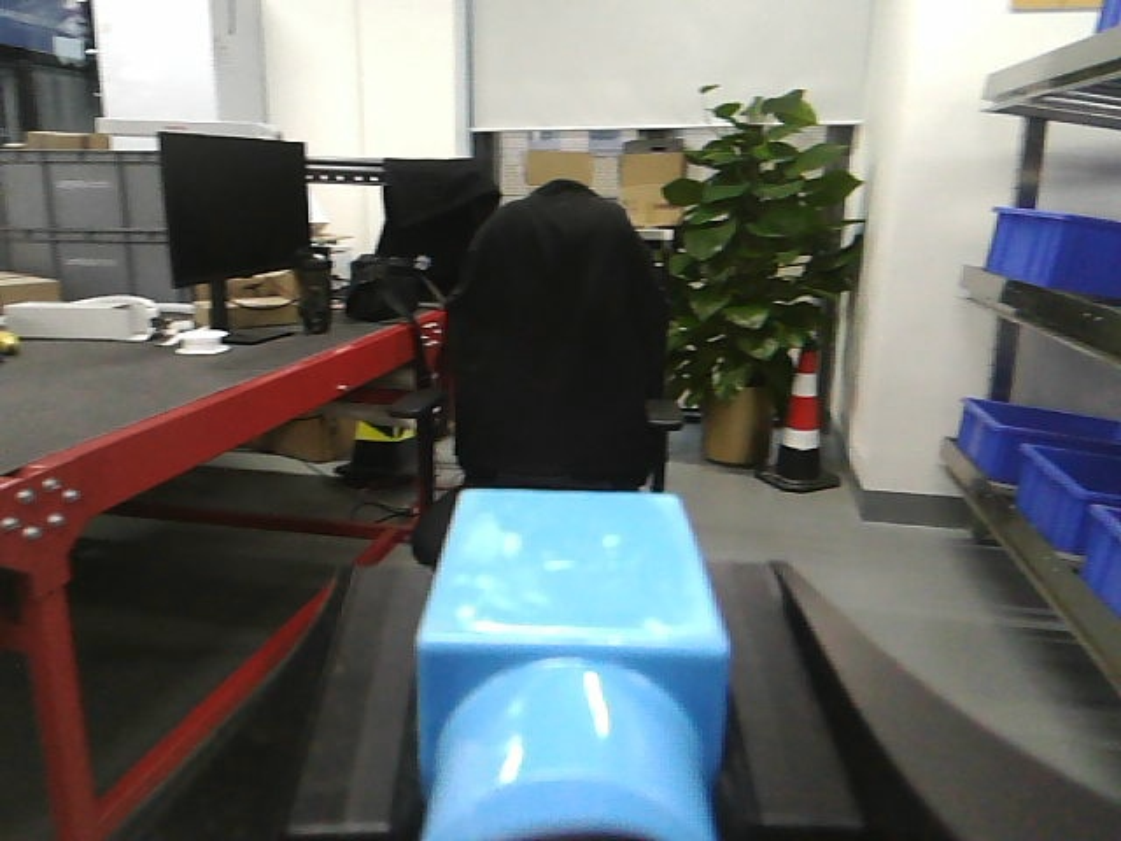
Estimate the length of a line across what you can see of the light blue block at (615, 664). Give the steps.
Physical span ≈ 2.9 cm
Endpoints: (415, 664), (731, 664)
Span in the image = 731 - 415 = 316 px
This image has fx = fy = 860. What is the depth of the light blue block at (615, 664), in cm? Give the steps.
Depth = focal length · physical span / span in the image = 860 · 2.9 / 316 = 7.9 cm
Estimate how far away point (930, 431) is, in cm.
278.8
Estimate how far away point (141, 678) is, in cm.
202.6
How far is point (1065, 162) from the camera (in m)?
2.544
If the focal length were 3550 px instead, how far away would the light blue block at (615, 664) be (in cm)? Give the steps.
Depth = focal length · physical span / span in the image = 3550 · 2.9 / 316 = 32.6 cm
